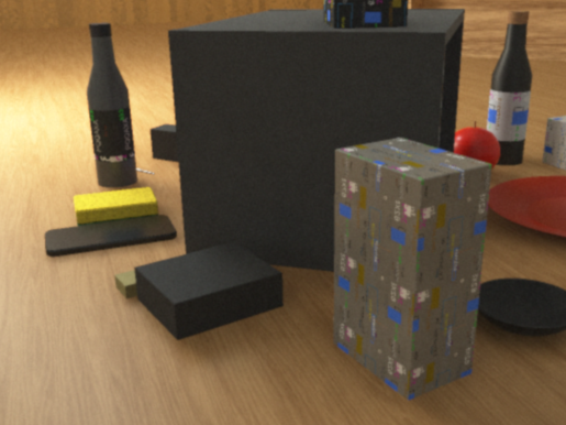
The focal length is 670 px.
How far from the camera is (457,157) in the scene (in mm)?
477

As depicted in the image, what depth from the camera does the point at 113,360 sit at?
0.548 m

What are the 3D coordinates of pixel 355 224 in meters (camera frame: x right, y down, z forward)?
(0.055, 0.009, 0.503)

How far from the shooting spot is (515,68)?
1010 mm

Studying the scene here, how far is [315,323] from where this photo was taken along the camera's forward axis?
1.969 ft

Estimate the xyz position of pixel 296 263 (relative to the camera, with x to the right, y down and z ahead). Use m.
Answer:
(0.014, 0.055, 0.711)

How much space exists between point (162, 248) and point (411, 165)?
1.286 ft

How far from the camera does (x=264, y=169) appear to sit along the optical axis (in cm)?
68.5

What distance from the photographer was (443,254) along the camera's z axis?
46.2 cm

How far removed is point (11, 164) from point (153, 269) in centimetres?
60.9

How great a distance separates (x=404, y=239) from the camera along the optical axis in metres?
0.456

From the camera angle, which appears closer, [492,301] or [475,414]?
[475,414]

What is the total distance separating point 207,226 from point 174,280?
0.131 metres

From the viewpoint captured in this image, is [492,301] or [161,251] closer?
[492,301]

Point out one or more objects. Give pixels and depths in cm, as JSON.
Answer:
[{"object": "bottle", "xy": [511, 91], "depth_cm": 101.8}, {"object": "sponge", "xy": [114, 206], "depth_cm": 83.9}, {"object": "box", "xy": [208, 289], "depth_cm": 58.9}]

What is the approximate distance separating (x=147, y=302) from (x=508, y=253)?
0.395 m

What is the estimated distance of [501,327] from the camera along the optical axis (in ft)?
1.849
